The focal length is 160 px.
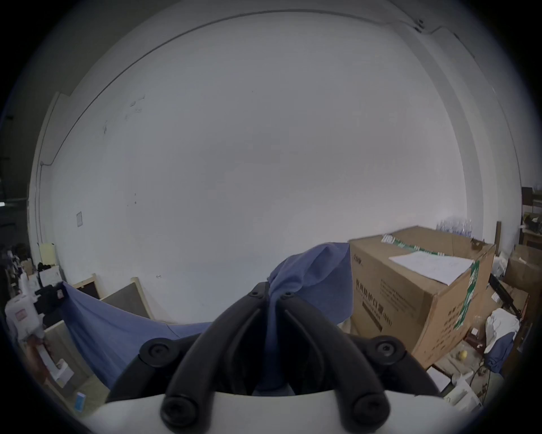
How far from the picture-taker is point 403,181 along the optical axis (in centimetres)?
76.5

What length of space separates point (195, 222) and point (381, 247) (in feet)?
3.25

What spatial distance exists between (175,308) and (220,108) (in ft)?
4.56

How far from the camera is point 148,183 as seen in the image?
86.8 cm

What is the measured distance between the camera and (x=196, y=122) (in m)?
0.82

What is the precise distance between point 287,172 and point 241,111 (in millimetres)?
464

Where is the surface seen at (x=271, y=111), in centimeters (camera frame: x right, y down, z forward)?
(0.7, -59.9, 78.7)

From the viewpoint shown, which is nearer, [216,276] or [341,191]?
[341,191]

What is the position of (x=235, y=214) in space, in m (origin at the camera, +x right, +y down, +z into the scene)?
(-0.189, -0.018, 0.847)

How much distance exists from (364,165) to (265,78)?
81.1 centimetres

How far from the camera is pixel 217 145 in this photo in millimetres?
822

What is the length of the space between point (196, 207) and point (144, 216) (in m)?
0.45

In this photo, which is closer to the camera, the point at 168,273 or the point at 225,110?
the point at 225,110

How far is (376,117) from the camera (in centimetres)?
74.1

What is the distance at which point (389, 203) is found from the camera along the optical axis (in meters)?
0.78

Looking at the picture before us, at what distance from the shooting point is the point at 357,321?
0.69 m

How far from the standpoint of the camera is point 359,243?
0.75 metres

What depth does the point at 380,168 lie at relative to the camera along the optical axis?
2.532 feet

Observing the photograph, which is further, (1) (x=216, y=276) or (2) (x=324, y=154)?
(1) (x=216, y=276)

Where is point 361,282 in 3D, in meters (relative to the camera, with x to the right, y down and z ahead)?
(0.447, 0.322, 0.667)

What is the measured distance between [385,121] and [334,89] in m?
0.38
